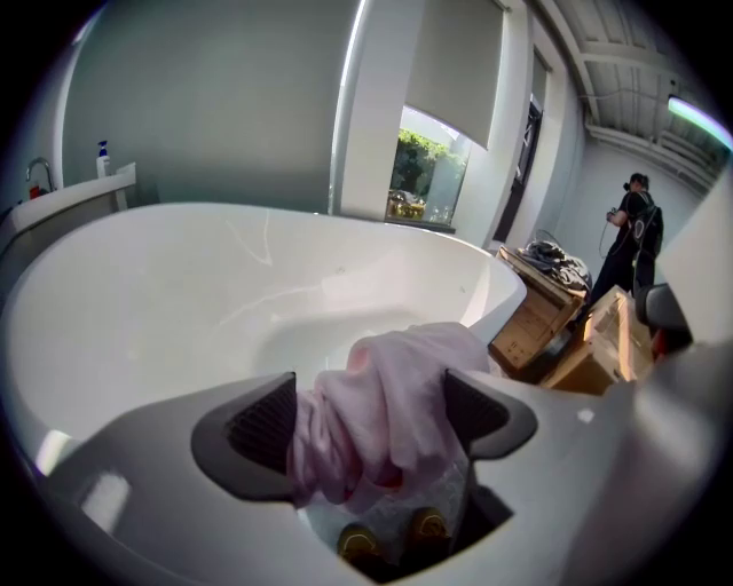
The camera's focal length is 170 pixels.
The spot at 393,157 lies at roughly 23 inches from the camera.
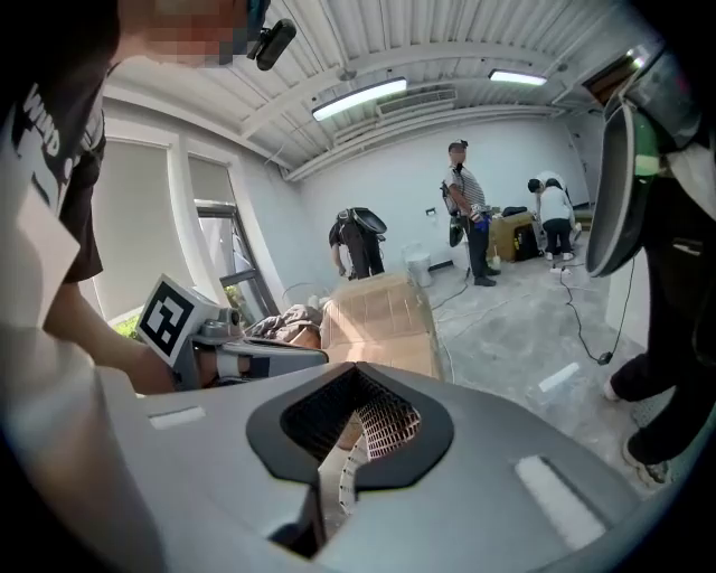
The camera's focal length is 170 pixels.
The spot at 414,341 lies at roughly 27 inches from the camera.
